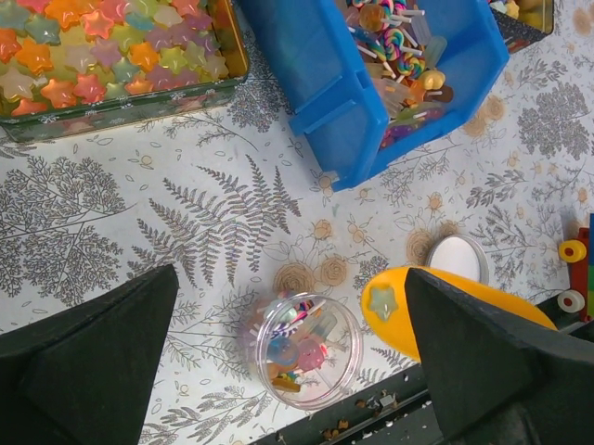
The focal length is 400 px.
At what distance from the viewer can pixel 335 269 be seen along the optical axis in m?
0.37

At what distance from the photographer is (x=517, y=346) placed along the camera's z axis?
7.6 cm

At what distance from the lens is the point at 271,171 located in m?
0.35

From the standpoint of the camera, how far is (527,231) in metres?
0.48

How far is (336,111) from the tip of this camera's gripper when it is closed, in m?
0.17

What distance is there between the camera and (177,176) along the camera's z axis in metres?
0.32

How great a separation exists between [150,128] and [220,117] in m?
0.06

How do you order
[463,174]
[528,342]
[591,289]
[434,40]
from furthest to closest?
[591,289] → [463,174] → [434,40] → [528,342]

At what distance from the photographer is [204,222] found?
12.69 inches

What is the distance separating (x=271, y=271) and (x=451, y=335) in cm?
24.6

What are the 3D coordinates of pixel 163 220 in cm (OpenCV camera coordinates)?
(-10.4, -0.2, 31.0)

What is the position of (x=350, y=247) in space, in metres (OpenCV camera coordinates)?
(0.050, 0.023, 0.377)

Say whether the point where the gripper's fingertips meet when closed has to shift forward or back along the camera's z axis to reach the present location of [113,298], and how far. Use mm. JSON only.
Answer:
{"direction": "back", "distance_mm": 42}

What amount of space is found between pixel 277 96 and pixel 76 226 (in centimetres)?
19.7

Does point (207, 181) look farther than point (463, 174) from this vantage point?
No

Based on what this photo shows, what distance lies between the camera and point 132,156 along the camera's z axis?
30.4 centimetres

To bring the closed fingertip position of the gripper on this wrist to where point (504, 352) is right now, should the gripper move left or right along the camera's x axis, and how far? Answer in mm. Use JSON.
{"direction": "right", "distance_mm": 45}

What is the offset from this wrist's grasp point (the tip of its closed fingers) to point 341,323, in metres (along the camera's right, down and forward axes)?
(0.042, 0.069, 0.203)

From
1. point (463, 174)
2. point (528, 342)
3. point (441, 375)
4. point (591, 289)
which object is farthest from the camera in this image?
point (591, 289)

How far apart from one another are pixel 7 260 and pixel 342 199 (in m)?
0.27

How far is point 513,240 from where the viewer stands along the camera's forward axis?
1.549 feet

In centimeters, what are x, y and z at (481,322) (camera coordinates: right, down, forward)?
(4.2, 2.3, 9.1)

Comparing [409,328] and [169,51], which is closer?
[409,328]

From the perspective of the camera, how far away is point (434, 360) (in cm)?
11.8

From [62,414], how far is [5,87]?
27.0cm

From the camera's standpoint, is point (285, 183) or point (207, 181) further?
point (285, 183)

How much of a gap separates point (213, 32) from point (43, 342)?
0.31m
